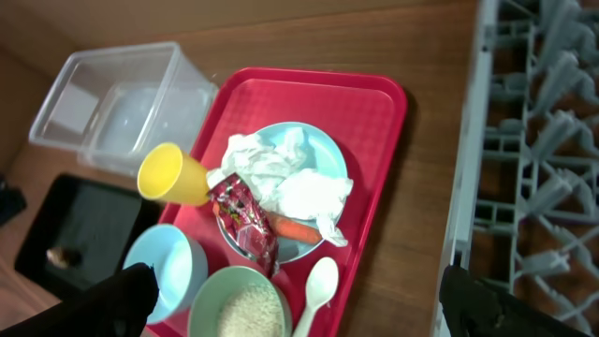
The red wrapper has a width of 4.8 cm.
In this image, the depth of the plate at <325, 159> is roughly 38.3 cm.
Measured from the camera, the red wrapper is 36.5 cm away.
